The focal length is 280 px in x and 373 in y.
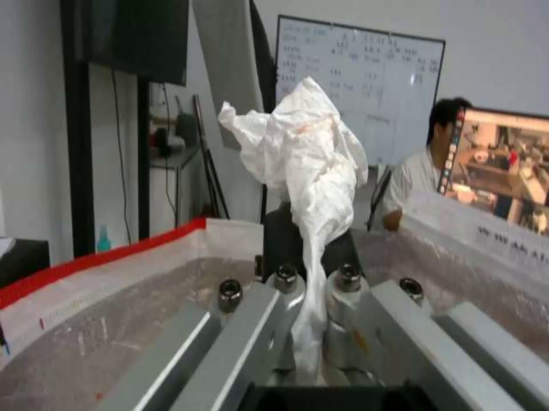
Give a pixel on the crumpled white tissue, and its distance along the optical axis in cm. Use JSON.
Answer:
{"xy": [306, 165], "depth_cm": 13.4}

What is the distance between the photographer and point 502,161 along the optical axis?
40.40 inches

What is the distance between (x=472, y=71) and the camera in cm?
266.5

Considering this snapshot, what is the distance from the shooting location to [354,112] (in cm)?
265.7

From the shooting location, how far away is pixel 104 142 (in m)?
1.028

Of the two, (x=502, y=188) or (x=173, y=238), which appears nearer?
(x=173, y=238)

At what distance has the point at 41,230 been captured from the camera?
763mm

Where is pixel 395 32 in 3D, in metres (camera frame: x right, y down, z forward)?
(1.084, -1.187, 2.529)

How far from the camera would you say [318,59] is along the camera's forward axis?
2498 mm

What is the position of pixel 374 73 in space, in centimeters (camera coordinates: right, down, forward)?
(90.8, -92.5, 258.2)

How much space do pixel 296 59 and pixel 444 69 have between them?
1.437 meters

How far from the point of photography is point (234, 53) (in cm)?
147.1

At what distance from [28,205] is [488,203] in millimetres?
1470

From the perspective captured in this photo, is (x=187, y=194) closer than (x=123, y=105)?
No

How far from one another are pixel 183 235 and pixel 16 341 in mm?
125

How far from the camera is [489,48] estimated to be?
2625 mm

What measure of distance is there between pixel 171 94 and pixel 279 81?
0.942 meters
